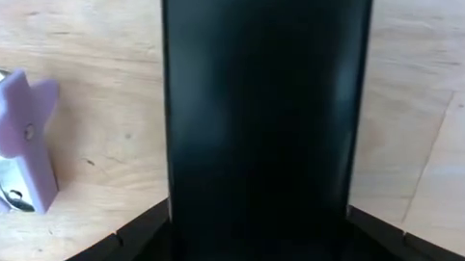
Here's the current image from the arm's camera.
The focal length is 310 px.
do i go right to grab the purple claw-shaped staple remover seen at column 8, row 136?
No.
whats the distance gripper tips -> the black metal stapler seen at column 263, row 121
4.9 cm.
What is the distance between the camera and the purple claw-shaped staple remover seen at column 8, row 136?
8.7 cm.
